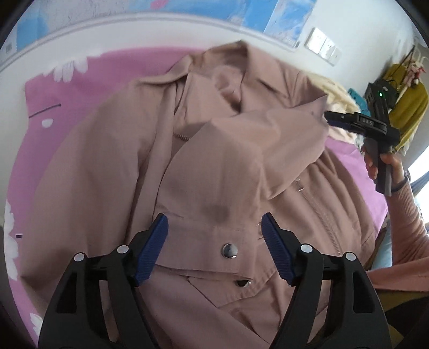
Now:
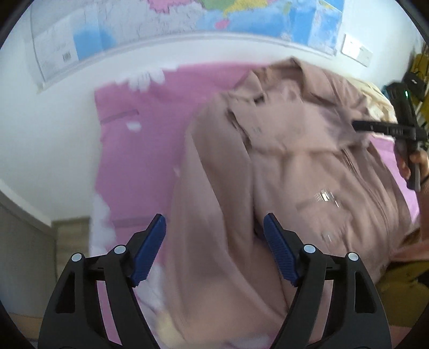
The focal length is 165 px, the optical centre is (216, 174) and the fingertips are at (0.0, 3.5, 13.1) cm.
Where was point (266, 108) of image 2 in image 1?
[186, 90]
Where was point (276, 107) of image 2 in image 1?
[199, 90]
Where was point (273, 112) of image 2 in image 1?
[194, 95]
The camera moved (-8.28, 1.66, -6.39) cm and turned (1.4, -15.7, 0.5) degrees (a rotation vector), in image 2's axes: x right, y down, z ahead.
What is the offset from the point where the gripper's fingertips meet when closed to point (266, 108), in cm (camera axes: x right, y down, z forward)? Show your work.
In image 1: (186, 90)
Lens distortion: too large to triangulate
Depth ≈ 29.3 cm
Right of the camera ≈ 9.8 cm
Down from the camera ≈ -12.8 cm
Offset = (right, down, depth) − fingertips = (9.8, -12.8, 29.3) − (0.0, 3.5, 13.1) = (9.8, -16.3, 16.2) cm
If I closed now, would that point be between the fingertips? no
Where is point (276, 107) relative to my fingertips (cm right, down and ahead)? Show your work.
In image 1: (199, 90)
Lens distortion: too large to triangulate
Depth ≈ 29.4 cm
Right of the camera ≈ 11.9 cm
Down from the camera ≈ -13.4 cm
Offset = (right, down, depth) − fingertips = (11.9, -13.4, 29.4) − (0.0, 3.5, 13.1) = (11.9, -16.9, 16.3) cm
If I closed now, would that point be between the fingertips? no
